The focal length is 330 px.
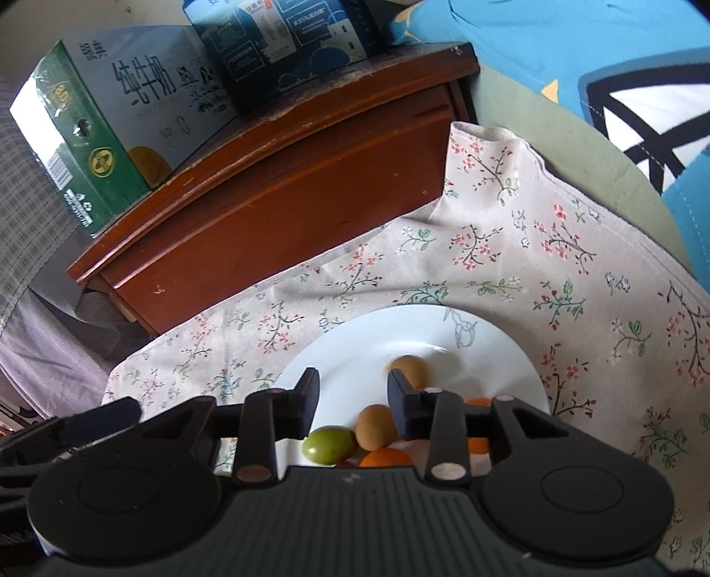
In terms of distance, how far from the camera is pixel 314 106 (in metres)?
0.23

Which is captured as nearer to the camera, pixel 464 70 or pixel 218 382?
pixel 464 70

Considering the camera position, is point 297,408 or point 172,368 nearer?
point 297,408

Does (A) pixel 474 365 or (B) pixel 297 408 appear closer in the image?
(B) pixel 297 408

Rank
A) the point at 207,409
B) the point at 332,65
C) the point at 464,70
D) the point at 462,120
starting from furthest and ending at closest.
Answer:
1. the point at 332,65
2. the point at 462,120
3. the point at 464,70
4. the point at 207,409

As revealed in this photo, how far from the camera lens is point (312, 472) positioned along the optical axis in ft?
0.19

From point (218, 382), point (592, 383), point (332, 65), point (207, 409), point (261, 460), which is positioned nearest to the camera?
point (261, 460)

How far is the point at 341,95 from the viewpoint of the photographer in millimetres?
231

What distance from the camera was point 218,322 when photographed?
362 millimetres

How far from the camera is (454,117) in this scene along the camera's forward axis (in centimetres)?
26.7

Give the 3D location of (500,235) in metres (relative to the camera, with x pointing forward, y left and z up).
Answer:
(0.274, -0.136, 0.058)

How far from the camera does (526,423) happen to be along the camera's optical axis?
0.07 metres

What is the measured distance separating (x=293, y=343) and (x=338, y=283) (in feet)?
0.25

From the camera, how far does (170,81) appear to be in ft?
0.98

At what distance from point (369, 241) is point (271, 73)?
0.32m

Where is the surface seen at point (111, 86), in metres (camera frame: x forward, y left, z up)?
(0.204, 0.230, 0.204)

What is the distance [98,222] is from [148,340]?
372 millimetres

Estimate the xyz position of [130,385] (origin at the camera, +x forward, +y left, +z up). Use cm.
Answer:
(37.2, 30.4, -11.8)

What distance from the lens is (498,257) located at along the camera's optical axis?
0.872 feet

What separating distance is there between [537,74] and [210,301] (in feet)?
1.28

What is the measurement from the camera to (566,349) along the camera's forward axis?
0.19 metres

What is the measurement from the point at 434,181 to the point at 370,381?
20.6cm

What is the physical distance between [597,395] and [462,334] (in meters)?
0.11
